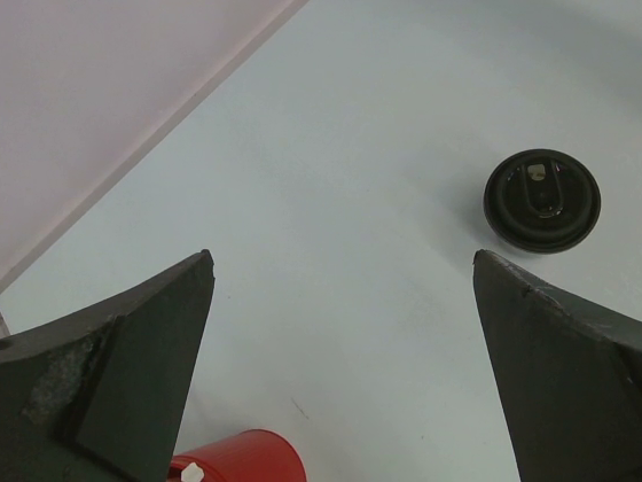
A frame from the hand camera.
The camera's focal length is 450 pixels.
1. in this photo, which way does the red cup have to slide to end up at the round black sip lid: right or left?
Right
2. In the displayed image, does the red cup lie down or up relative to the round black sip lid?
Down
